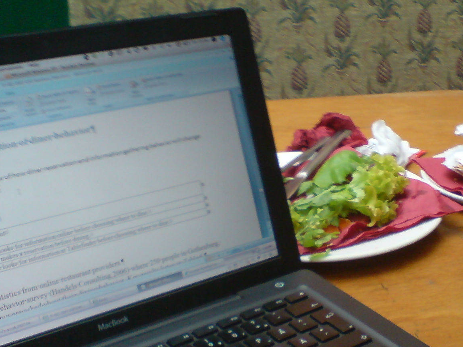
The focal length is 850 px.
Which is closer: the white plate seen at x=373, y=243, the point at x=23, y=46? the point at x=23, y=46
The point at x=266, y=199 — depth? approx. 65.9 centimetres
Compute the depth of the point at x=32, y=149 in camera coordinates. approx. 57.7 centimetres
